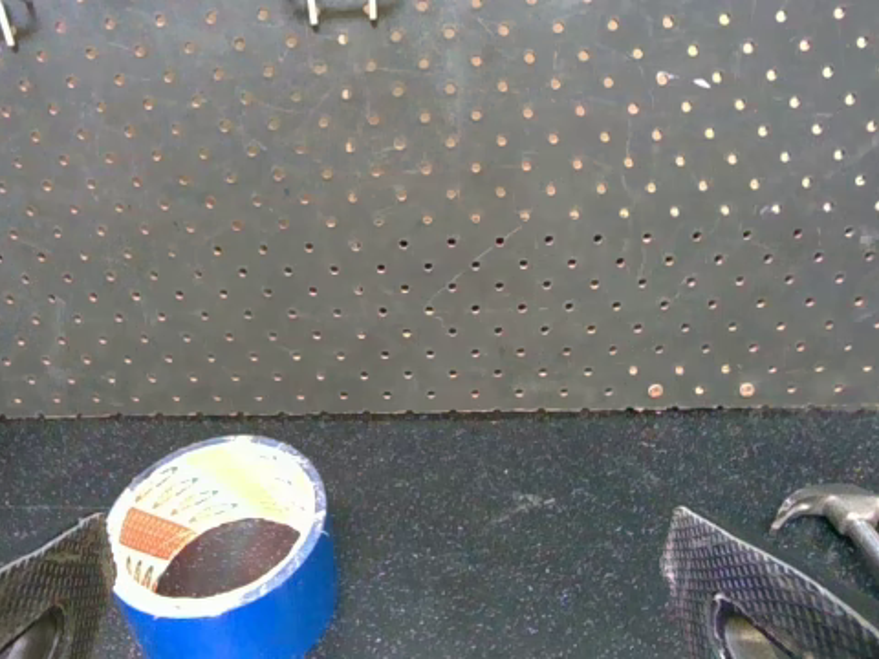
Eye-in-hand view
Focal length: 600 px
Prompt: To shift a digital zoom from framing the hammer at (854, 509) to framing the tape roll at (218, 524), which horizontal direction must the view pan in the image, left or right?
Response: Left.

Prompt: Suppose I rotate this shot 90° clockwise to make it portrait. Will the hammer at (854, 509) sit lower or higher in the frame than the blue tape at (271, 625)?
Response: Lower.

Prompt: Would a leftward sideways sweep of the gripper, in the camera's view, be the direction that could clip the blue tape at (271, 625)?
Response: Yes.

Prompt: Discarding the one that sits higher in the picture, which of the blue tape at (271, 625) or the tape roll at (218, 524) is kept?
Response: The blue tape.

